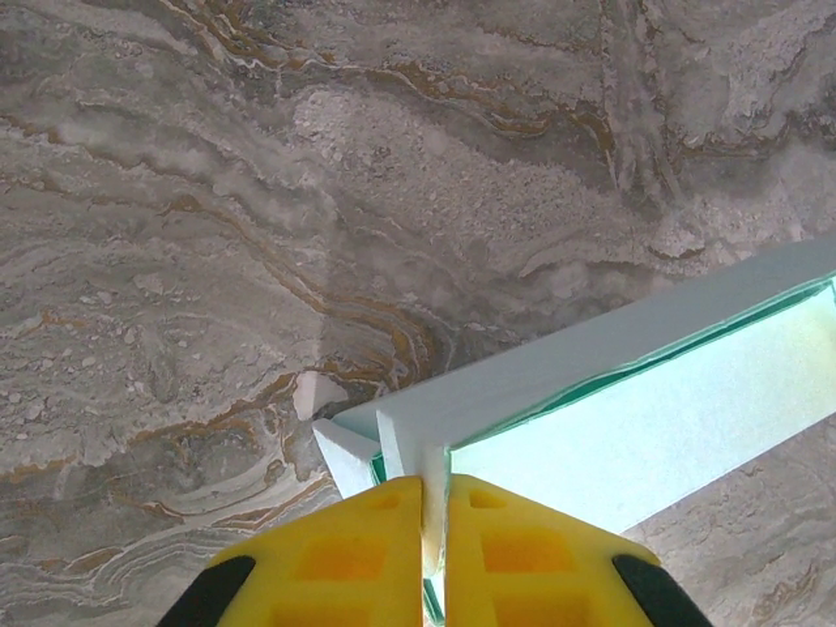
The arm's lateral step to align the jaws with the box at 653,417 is 5.5 centimeters to the right.
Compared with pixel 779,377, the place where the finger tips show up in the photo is lower.
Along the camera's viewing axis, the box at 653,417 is 12.7 centimeters out.
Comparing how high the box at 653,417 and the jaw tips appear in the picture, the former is higher.
